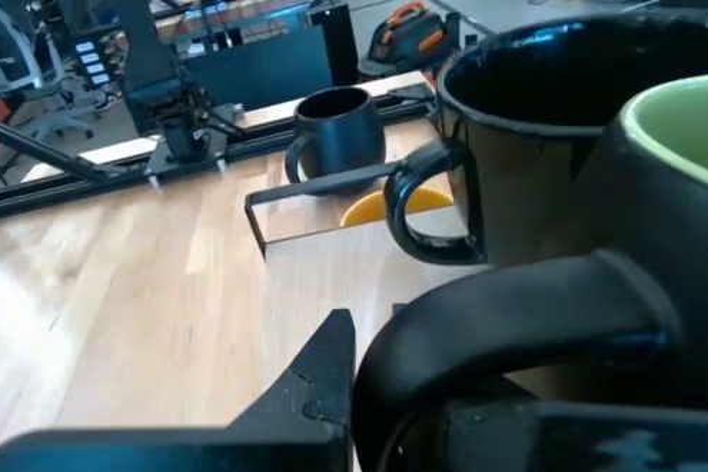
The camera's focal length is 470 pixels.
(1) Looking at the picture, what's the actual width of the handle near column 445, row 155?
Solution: 0.037 m
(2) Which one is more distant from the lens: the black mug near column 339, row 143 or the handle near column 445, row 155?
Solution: the black mug
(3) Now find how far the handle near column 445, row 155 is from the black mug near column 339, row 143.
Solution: 0.348 m
